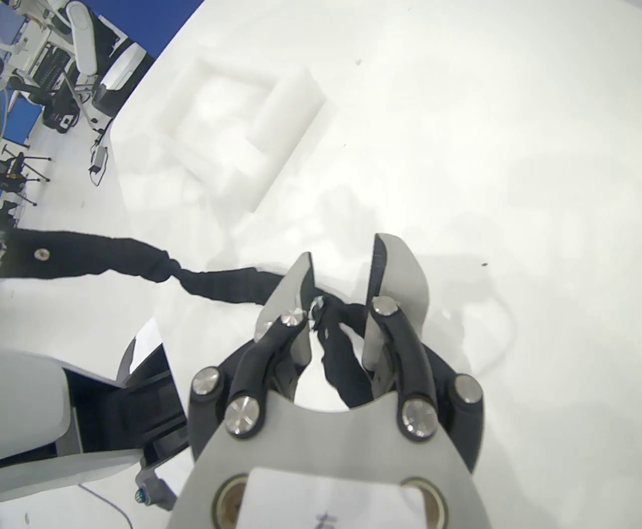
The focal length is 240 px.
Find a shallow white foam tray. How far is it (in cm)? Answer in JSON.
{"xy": [232, 118], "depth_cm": 32.6}
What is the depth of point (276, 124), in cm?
23.8
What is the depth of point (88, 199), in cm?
213.0
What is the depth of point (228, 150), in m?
0.32
